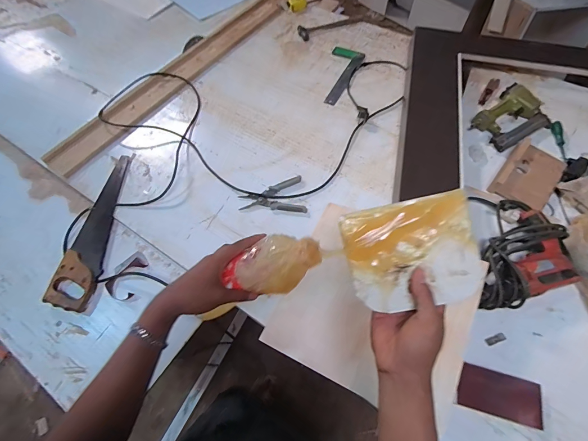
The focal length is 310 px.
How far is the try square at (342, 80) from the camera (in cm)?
116.0
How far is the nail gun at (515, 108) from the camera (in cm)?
97.2
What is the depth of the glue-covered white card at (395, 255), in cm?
37.4
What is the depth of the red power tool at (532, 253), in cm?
73.7
